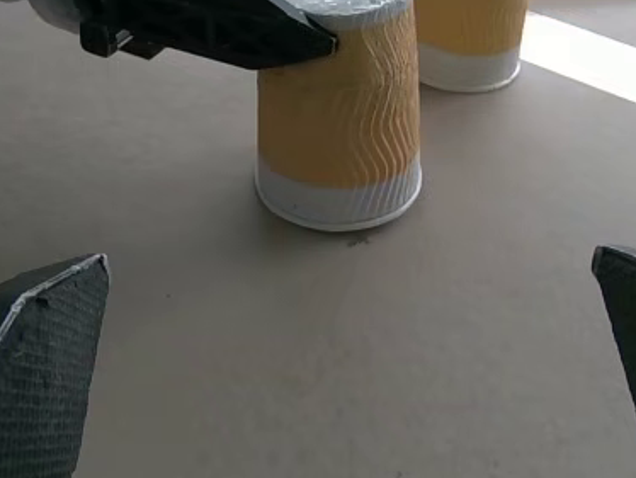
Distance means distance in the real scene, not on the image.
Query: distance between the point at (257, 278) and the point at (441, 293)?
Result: 6.5 cm
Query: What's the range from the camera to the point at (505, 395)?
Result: 21.0 cm
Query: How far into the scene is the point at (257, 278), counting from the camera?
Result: 24.1 cm
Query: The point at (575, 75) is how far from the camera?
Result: 34.3 cm
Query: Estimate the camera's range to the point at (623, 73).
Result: 34.5 cm
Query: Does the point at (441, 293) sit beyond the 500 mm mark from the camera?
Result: no
